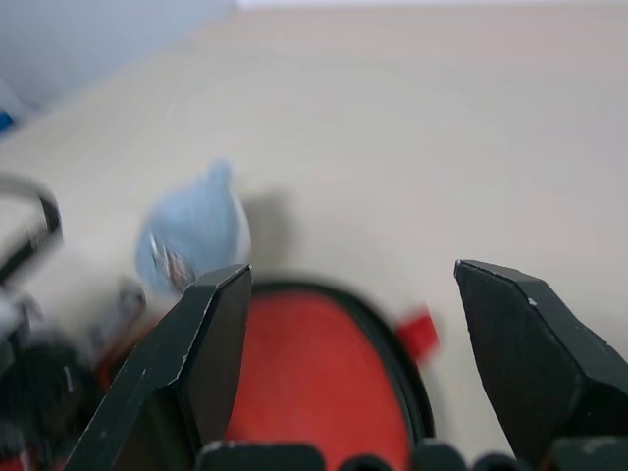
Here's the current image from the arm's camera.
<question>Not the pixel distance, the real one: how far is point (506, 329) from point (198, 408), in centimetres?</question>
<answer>6.0</answer>
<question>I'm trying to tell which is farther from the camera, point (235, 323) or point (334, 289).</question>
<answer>point (334, 289)</answer>
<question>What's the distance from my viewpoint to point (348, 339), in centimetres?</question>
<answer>21.4</answer>
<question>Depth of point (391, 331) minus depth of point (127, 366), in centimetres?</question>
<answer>15.2</answer>
